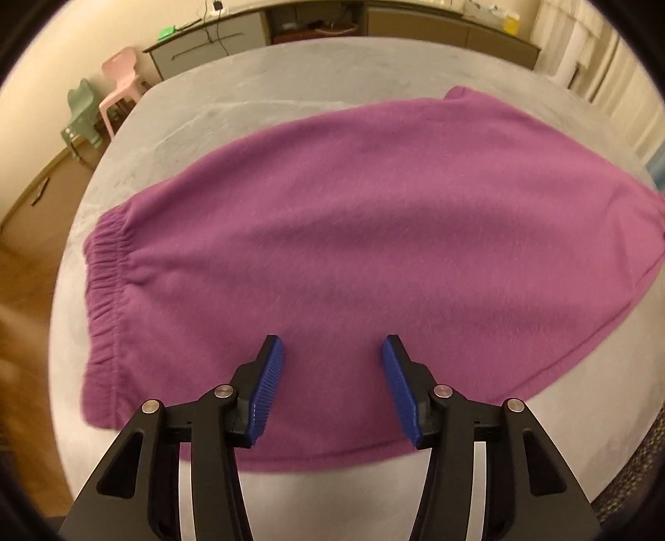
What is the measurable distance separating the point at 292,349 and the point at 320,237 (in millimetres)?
61

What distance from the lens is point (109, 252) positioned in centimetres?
14.9

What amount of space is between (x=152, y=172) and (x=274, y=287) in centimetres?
18.7

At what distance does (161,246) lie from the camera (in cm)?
15.0

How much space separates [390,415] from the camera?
11.4 centimetres

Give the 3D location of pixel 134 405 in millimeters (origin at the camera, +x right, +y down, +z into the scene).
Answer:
(-130, 87, 118)

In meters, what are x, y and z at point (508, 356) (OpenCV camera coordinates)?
(0.103, 0.046, 0.116)

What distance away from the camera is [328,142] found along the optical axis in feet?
0.526

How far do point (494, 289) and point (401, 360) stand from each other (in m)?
0.076

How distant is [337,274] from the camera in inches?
5.24

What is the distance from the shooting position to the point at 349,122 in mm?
162

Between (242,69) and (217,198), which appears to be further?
(242,69)

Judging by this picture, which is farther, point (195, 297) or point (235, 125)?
point (235, 125)

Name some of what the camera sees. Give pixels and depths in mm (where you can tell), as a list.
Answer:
- wooden floor (29, 217)
- gathered elastic waistband (106, 266)
- pink chair (121, 79)
- long low cabinet (437, 25)
- purple garment (353, 232): 138 mm
- pale green chair (79, 112)

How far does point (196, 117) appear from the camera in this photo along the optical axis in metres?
0.221

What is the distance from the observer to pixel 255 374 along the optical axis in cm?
8.5

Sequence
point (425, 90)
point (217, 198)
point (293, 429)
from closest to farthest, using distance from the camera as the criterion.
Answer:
point (293, 429)
point (217, 198)
point (425, 90)

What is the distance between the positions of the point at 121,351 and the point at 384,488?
7.27 inches
